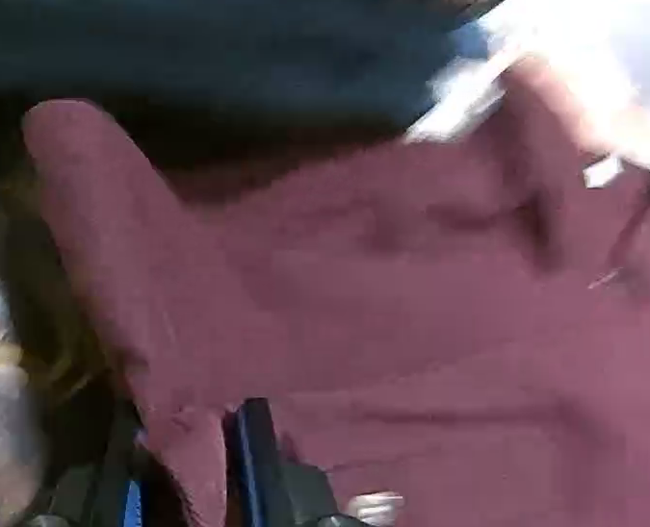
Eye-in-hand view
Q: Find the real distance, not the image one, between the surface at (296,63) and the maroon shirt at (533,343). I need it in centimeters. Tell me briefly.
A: The distance of the surface at (296,63) from the maroon shirt at (533,343) is about 13.2 cm.
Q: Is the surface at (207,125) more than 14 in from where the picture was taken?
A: No.
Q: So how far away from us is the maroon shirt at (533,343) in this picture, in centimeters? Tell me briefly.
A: Looking through the camera, the maroon shirt at (533,343) is about 21.5 cm away.
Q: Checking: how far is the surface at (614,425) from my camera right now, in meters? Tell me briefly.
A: Relative to the camera, the surface at (614,425) sits at a depth of 0.204 m.
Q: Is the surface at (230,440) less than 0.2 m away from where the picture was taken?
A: Yes.
